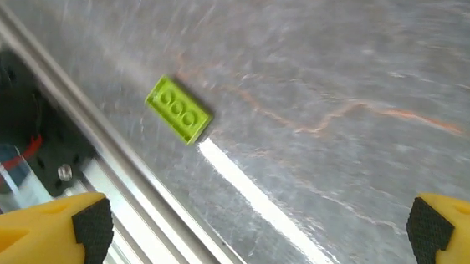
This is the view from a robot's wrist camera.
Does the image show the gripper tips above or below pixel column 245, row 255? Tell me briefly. The gripper tips appear above pixel column 245, row 255 in the image.
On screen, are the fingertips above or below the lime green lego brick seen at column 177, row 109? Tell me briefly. The fingertips appear below the lime green lego brick seen at column 177, row 109 in the camera image.
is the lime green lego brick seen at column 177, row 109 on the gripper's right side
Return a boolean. false
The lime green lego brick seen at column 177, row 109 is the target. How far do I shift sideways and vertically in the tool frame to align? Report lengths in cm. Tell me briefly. Go 7.7 centimeters left and 8.3 centimeters down.
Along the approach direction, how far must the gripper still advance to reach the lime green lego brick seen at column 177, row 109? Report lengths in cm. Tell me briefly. Around 19.9 centimeters forward.
